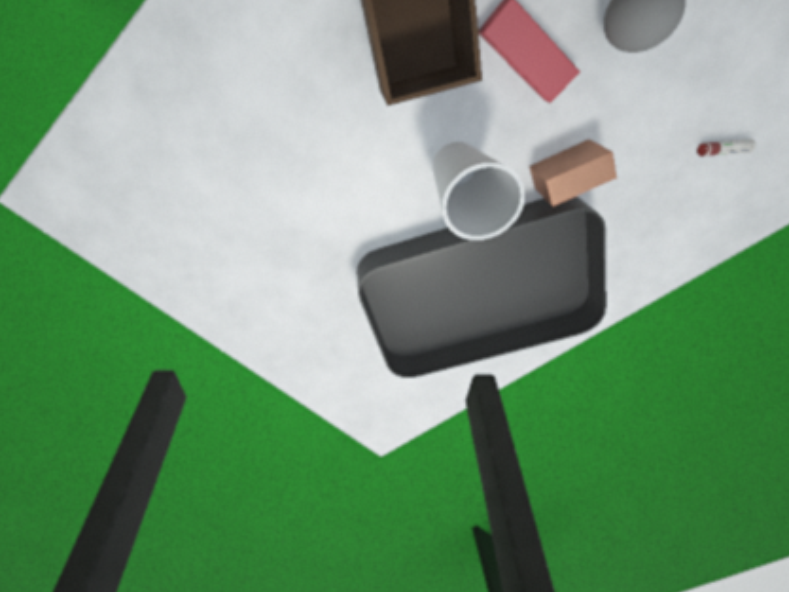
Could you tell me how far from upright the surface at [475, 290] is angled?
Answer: 90 degrees
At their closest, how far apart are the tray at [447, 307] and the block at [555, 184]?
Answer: 1.3 cm
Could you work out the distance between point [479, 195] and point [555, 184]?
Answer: 7.2 cm
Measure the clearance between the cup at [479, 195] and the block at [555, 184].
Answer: 4.9 cm
